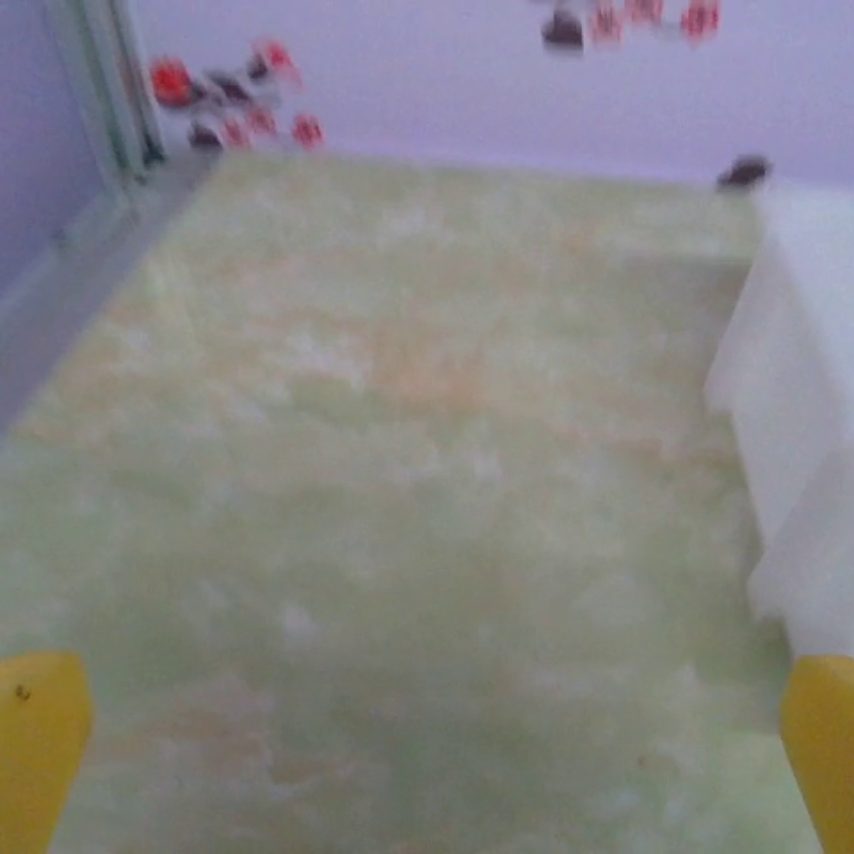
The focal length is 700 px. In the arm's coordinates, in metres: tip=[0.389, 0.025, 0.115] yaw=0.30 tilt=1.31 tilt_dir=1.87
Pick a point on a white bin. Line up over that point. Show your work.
White bin: at (853, 410)
Going straight down, the gripper lands: below the image
Error right in the image ~ 0.101 m
Error up in the image ~ 0.077 m
Image right, in the arm's axes = (cos(yaw), sin(yaw)) = (cos(0.30), sin(0.30)) = (0.955, 0.296)
Image up, in the arm's axes = (-sin(yaw), cos(yaw)) = (-0.296, 0.955)
Move = error right * image right + error up * image up = 0.101 * (0.955, 0.296) + 0.077 * (-0.296, 0.955) = (0.074, 0.103) m
Target = tip + move = (0.389, 0.025) + (0.074, 0.103) = (0.463, 0.128) m
Distance to move = sqrt(0.074**2 + 0.103**2) = 0.127 m
Lined up before moving (within 0.02 m)? 0.127 >= 0.02, so no
